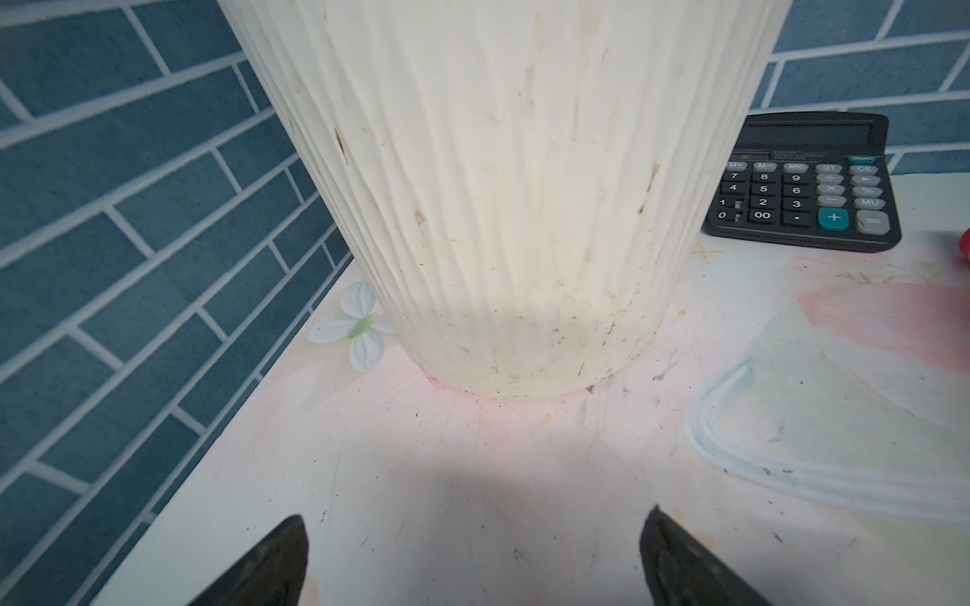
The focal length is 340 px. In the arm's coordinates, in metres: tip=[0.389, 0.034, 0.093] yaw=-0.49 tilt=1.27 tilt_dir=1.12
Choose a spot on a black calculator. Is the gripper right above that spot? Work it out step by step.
Black calculator: at (803, 190)
Where the gripper would land: (496, 598)
Offset right in the picture: about 0.277 m
Offset up in the picture: about 0.244 m
Picture right, in the arm's axes = (cos(yaw), sin(yaw)) = (cos(-0.49), sin(-0.49)) = (0.882, -0.471)
Picture up, in the arm's axes = (-sin(yaw), cos(yaw)) = (0.471, 0.882)
Move = offset right * picture right + offset up * picture up = 0.277 * (0.882, -0.471) + 0.244 * (0.471, 0.882) = (0.359, 0.085) m
Goal = tip + move = (0.389, 0.034) + (0.359, 0.085) = (0.748, 0.119) m
Distance to move = sqrt(0.359^2 + 0.085^2) = 0.369 m
Lined up (within 0.02 m)? 0.369 >= 0.02, so no
